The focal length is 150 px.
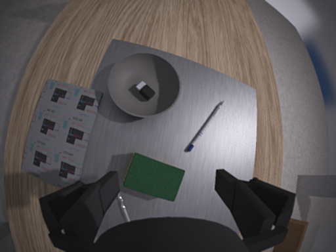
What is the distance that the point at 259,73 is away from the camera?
1.286ft

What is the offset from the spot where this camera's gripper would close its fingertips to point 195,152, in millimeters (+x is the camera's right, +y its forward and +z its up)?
(56, 147, 3)

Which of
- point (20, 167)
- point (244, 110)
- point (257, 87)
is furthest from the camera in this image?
point (257, 87)

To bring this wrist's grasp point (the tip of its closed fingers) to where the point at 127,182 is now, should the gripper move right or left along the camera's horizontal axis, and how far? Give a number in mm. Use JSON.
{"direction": "left", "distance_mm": 60}

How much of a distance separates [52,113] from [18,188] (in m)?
0.184

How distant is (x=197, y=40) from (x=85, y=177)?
1.328 feet

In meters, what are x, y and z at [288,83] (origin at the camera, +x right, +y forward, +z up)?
(1.891, 1.699, 0.675)

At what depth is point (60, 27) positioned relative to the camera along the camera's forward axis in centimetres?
24.9

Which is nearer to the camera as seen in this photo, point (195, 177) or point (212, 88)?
point (195, 177)

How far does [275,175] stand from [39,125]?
0.596m

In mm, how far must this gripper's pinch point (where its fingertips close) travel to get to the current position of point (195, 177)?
156

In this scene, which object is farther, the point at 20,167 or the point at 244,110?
the point at 244,110

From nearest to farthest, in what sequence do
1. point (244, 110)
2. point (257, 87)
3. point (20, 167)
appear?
point (20, 167), point (244, 110), point (257, 87)

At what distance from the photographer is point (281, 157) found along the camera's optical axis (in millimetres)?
357

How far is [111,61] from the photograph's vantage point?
27.0cm

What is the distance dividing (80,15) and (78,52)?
5.71 inches

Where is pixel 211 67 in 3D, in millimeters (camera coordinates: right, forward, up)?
(108, 335, 144)

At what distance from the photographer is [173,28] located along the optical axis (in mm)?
330

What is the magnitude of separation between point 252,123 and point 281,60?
2.473 metres

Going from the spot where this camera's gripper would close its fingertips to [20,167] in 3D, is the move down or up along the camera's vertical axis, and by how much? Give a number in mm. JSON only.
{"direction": "down", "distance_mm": 29}

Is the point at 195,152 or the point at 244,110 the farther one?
the point at 244,110

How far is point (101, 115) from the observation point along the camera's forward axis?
24.9cm

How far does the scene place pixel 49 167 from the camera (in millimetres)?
196

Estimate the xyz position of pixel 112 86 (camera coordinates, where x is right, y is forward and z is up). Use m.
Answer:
(-0.097, 0.239, 0.069)

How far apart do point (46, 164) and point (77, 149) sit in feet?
0.241

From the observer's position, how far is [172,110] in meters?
0.286

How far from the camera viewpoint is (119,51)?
0.279 metres
